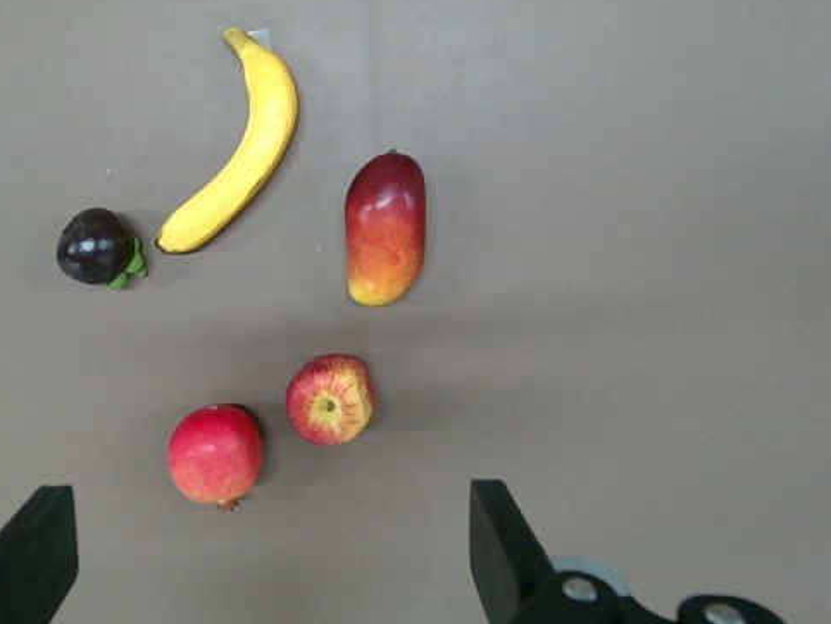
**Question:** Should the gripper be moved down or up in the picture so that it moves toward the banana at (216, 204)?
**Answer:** Up

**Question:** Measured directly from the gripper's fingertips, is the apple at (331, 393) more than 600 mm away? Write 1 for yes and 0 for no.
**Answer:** 0

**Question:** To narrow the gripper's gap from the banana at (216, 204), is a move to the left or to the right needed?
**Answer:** Left

